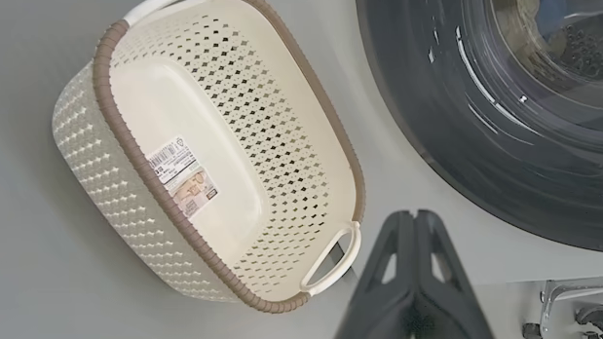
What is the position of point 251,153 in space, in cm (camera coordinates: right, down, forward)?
(-5.5, -1.8, 59.0)

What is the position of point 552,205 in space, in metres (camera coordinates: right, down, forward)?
(0.242, 0.036, 0.424)

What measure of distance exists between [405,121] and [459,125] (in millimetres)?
53

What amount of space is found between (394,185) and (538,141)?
17.6cm

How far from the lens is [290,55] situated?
50.5 cm

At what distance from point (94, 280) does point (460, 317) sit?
46.2cm

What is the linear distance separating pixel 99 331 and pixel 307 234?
21.2 cm

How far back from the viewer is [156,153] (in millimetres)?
541

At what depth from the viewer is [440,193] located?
1.707 feet

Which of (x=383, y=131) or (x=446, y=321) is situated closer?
(x=446, y=321)

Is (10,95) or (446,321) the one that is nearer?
(446,321)

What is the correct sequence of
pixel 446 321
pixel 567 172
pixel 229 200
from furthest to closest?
pixel 229 200 → pixel 567 172 → pixel 446 321

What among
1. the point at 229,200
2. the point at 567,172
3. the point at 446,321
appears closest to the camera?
the point at 446,321

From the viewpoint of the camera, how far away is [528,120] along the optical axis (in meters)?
0.44

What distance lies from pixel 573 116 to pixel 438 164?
5.57 inches

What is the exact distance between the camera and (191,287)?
1.360ft

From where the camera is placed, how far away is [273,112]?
550 millimetres

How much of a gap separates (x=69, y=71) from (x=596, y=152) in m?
0.51

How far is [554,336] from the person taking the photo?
1.41 m

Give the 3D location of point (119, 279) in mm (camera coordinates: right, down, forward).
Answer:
(-165, 103, 494)

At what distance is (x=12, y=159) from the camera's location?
1.495 feet

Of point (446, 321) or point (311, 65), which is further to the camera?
point (311, 65)

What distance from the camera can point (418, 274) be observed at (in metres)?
0.08
